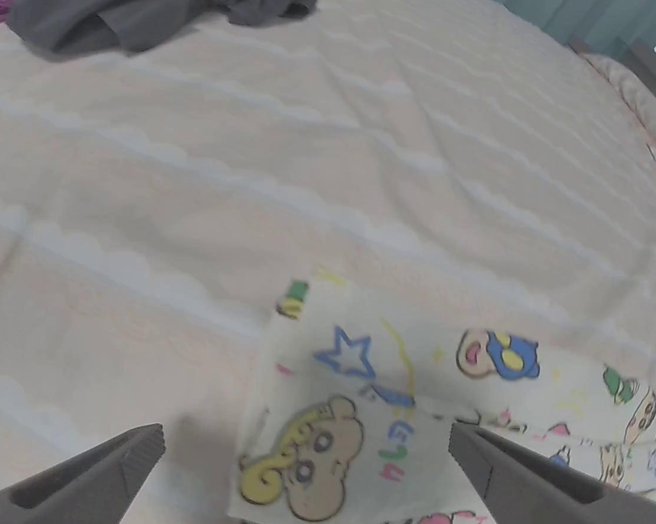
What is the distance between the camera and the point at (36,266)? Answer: 113 mm
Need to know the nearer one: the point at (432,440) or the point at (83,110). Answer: the point at (432,440)
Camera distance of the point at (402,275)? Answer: 164 mm
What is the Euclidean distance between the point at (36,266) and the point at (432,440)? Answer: 205 mm
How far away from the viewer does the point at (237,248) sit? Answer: 147 mm
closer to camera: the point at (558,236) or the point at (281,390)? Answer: the point at (281,390)
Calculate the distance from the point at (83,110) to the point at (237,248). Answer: 156 mm
